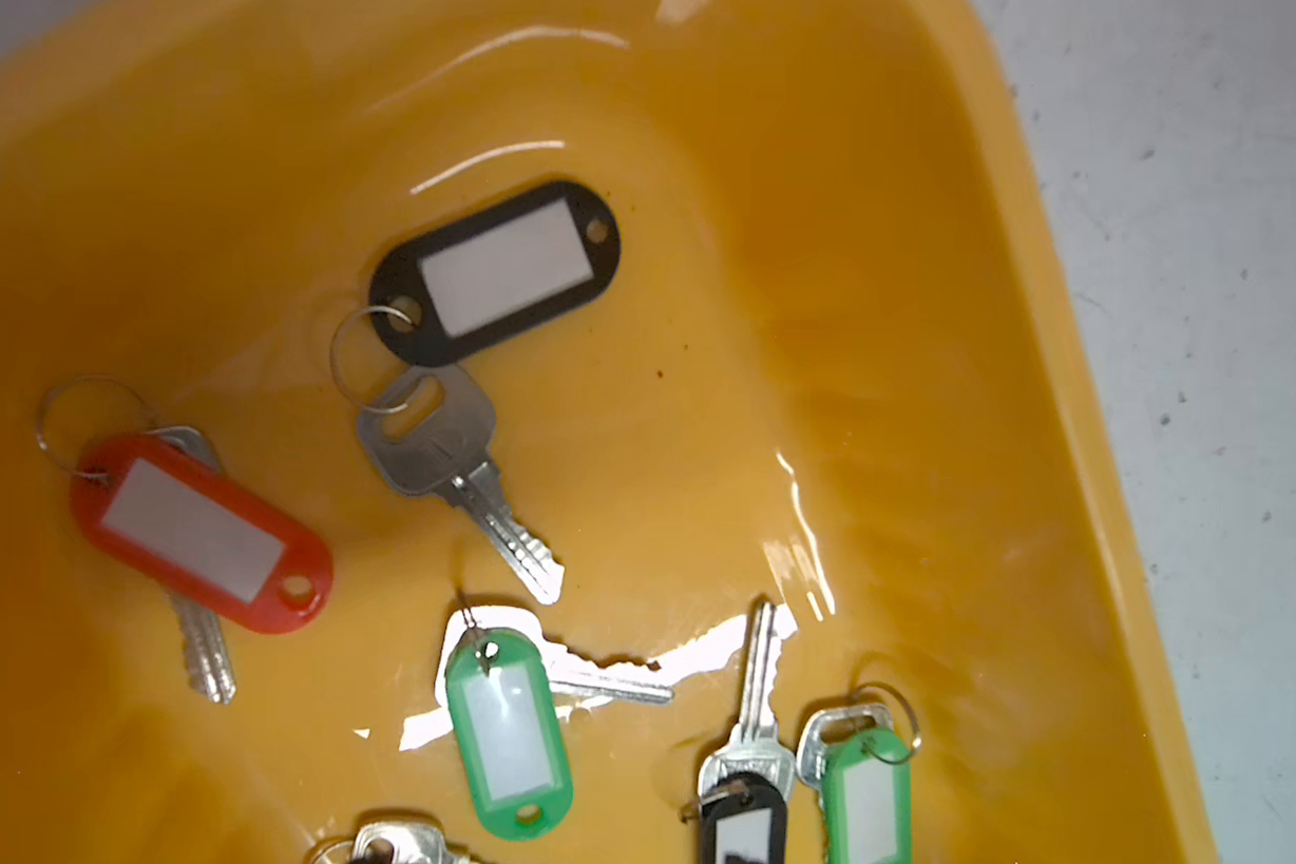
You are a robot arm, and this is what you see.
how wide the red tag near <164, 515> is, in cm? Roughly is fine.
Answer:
roughly 2 centimetres
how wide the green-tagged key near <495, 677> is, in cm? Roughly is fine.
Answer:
roughly 2 centimetres
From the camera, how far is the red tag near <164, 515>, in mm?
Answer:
roughly 130 millimetres
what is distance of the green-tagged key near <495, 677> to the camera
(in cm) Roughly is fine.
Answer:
roughly 15 centimetres
